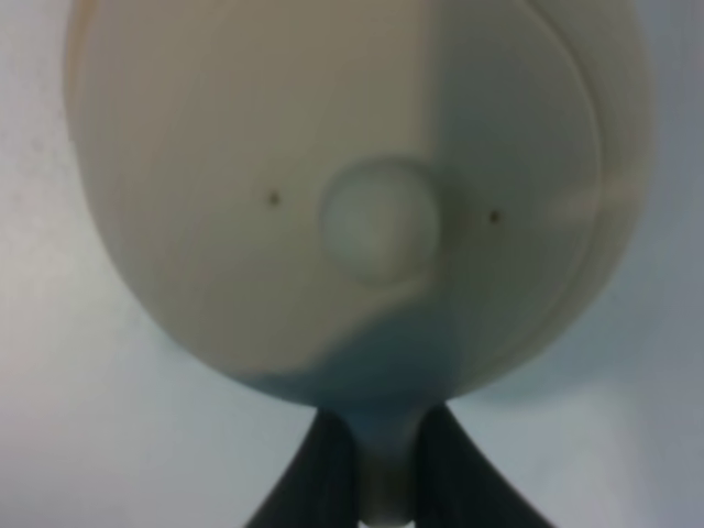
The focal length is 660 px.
Estimate how far from the lens point column 257, row 449 is. [mm] Roughly is fine. -> around 172 mm
Camera-to-point column 679, row 150 range in mm? Roughly is fine. -> around 168 mm
Please compute the straight-line distance between point column 672, row 453 and point column 135, row 345. [mm] Roughly is fine. -> around 147 mm
